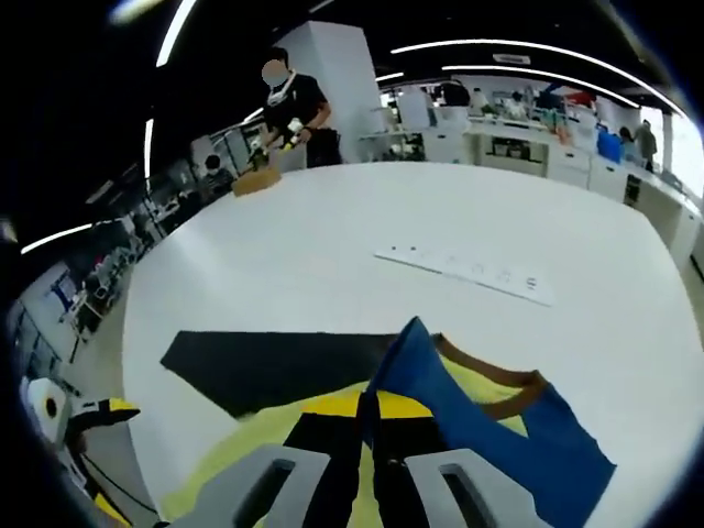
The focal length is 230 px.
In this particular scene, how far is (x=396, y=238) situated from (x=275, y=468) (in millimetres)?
414

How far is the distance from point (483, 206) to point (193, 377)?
2.166 ft

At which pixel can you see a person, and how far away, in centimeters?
(288, 105), 102.9 centimeters

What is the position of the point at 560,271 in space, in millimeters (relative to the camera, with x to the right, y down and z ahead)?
(312, -19, 273)

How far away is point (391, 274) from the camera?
35.4 cm

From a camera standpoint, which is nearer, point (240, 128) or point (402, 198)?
point (402, 198)

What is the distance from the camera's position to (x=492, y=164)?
3166 millimetres

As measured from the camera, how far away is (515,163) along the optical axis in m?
3.13

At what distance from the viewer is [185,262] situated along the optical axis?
0.63 metres

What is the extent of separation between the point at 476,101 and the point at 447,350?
579.7 cm

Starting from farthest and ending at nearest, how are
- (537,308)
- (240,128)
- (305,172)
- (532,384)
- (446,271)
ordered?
1. (240,128)
2. (305,172)
3. (446,271)
4. (537,308)
5. (532,384)

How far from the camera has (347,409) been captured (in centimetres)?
8.5

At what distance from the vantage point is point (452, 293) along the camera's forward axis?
0.981 ft

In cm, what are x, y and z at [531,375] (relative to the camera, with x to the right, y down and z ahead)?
(17.1, 9.4, 17.9)

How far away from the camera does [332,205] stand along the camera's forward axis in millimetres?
637

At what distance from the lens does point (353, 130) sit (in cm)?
226.3

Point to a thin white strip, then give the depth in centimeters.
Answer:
(462, 270), 32.7 centimeters

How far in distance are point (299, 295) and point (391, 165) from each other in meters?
0.75

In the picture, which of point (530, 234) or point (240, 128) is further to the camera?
point (240, 128)
